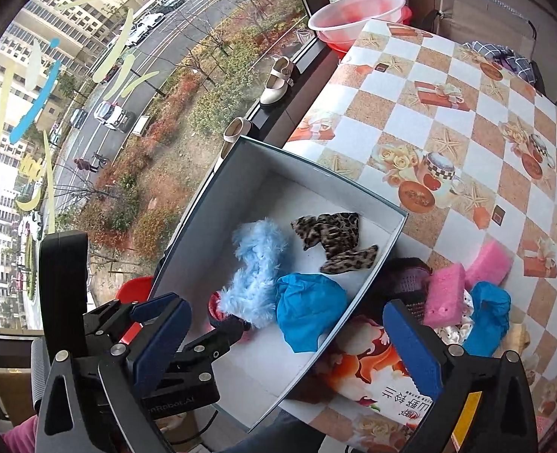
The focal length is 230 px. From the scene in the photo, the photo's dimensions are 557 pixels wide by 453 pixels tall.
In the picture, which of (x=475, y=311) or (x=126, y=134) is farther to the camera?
(x=126, y=134)

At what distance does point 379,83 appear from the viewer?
0.308 metres

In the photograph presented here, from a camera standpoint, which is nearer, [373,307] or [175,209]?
[373,307]

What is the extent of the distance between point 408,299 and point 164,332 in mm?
219

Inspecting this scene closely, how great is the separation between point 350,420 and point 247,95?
190.3 cm

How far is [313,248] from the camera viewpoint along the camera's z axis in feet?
0.968

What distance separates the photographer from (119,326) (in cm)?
14.5

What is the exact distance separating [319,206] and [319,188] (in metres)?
0.031

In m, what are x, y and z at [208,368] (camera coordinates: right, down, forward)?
(-0.041, 0.081, 0.112)

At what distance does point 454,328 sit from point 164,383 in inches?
10.20

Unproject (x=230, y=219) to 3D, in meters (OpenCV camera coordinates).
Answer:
(-0.068, -0.010, 0.328)

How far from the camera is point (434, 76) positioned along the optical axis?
273 mm

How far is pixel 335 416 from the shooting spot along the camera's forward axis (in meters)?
0.233

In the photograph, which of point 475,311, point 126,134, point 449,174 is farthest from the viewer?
point 126,134

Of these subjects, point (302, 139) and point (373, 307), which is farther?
point (302, 139)

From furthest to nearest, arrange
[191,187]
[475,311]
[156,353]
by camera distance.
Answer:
[191,187], [475,311], [156,353]

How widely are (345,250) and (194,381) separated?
21.6 centimetres

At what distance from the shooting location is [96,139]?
6.362 ft

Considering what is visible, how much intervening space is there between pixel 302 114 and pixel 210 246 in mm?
880

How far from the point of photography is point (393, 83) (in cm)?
29.9

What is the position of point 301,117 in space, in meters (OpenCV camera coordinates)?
(0.101, -0.505, 0.986)

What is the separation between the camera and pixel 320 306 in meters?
0.233

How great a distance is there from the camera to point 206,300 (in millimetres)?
338
